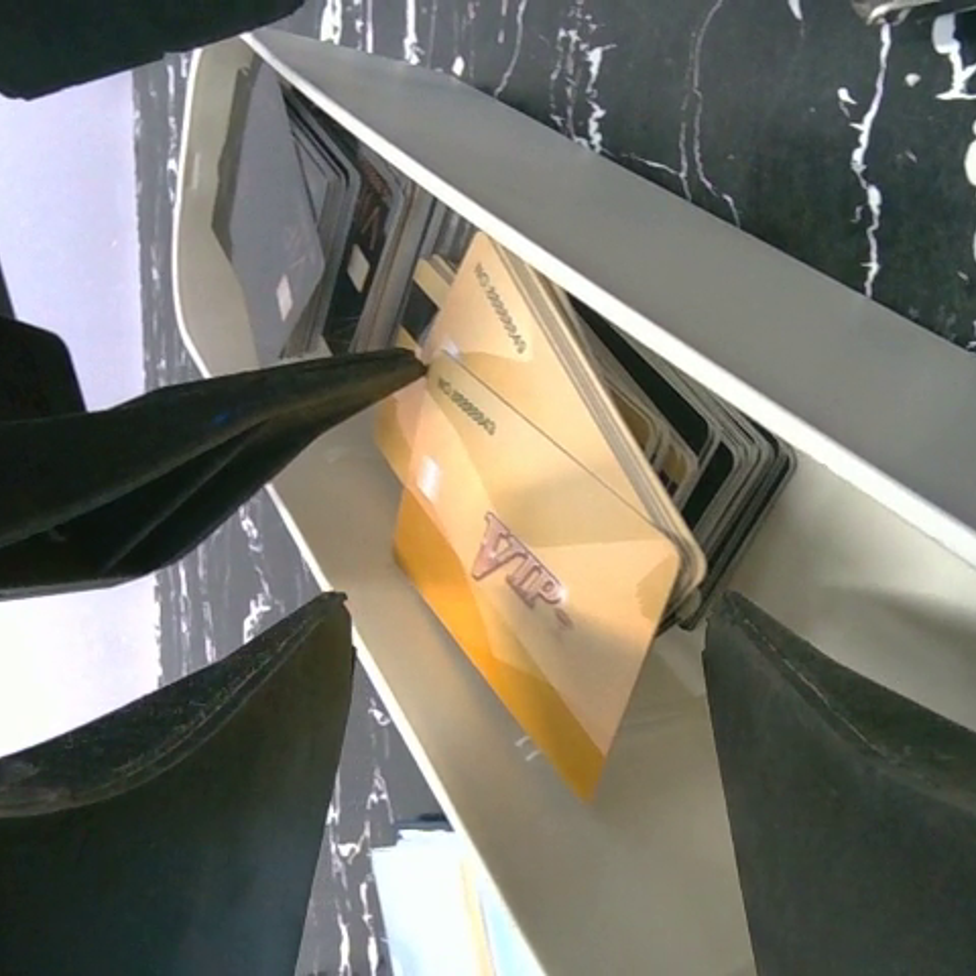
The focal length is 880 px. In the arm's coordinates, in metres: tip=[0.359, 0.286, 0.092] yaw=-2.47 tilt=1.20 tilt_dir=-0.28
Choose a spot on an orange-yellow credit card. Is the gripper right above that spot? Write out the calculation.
Orange-yellow credit card: at (539, 564)
Going straight down, the gripper lands at: (567, 594)
Gap right in the image ≈ -0.008 m
Gap up in the image ≈ 0.005 m
Image right, in the arm's axes = (cos(yaw), sin(yaw)) = (cos(-2.47), sin(-2.47)) = (-0.783, -0.622)
Image up, in the arm's axes = (-sin(yaw), cos(yaw)) = (0.622, -0.783)
Move = gap right × image right + gap up × image up = -0.008 × (-0.783, -0.622) + 0.005 × (0.622, -0.783) = (0.009, 0.001) m
Goal = tip + move = (0.359, 0.286) + (0.009, 0.001) = (0.368, 0.287) m
Length of the move = √(0.009² + 0.001²) = 0.009 m
Lined up (within 0.02 m)? 0.009 < 0.02, so yes
